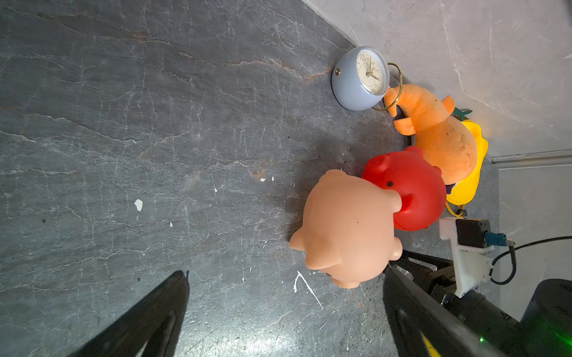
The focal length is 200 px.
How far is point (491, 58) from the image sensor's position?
1.177 ft

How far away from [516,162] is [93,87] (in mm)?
1044

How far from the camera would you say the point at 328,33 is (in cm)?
33.0

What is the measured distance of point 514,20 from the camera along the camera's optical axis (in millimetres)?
295

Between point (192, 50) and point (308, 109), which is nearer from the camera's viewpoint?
point (192, 50)

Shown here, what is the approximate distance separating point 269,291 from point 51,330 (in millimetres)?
188

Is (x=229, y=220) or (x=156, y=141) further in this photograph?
(x=229, y=220)

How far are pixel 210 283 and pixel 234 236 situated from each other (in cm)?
5.0

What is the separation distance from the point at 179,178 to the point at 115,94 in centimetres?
9.3

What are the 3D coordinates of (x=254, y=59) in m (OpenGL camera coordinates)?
(-0.040, 0.135, -0.261)

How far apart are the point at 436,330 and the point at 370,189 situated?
0.543 feet

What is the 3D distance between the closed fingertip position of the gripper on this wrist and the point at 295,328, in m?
0.22

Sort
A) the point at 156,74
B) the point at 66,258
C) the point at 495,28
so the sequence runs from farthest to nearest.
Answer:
the point at 495,28 → the point at 156,74 → the point at 66,258

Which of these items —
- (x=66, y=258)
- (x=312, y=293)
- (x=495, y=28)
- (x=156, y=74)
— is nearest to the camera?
(x=66, y=258)

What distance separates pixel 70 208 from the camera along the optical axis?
16.8cm

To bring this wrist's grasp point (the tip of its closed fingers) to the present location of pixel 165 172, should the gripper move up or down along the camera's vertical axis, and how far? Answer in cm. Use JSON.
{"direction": "up", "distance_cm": 4.9}

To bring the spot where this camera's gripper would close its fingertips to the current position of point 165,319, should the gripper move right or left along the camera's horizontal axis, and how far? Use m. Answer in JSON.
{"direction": "left", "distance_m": 0.047}

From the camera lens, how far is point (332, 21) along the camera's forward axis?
1.099 ft

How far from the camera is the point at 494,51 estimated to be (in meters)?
0.34

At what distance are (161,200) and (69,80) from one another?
12.3 cm

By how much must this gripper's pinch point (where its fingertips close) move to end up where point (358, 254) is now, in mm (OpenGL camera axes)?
(73, -27, -103)

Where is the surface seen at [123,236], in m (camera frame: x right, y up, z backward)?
(-0.148, -0.056, -0.184)

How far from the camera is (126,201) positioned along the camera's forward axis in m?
0.19

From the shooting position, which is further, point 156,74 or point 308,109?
point 308,109

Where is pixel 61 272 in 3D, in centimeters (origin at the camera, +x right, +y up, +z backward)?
(-18.2, -7.8, -16.3)

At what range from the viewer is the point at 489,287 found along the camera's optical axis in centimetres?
56.2

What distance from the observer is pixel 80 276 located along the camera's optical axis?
16.8cm
